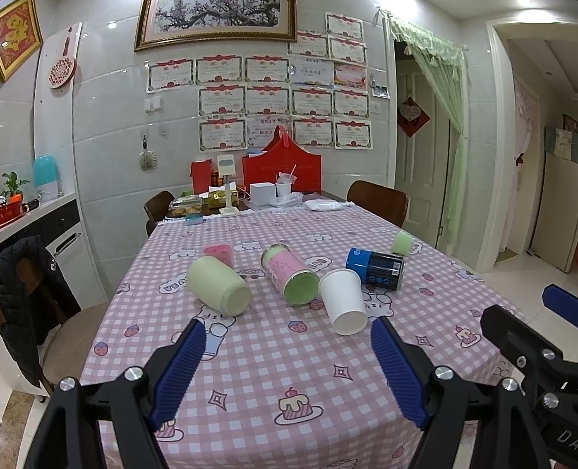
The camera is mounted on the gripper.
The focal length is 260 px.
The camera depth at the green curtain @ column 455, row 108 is 1678mm.
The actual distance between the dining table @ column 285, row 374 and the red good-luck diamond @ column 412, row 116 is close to 2642mm.
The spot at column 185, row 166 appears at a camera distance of 1349mm.
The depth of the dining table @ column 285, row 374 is 287mm.
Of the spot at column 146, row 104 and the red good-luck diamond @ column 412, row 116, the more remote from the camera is the red good-luck diamond @ column 412, row 116.
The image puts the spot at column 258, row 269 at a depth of 556mm.
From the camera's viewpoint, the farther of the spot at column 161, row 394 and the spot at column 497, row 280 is the spot at column 497, row 280.
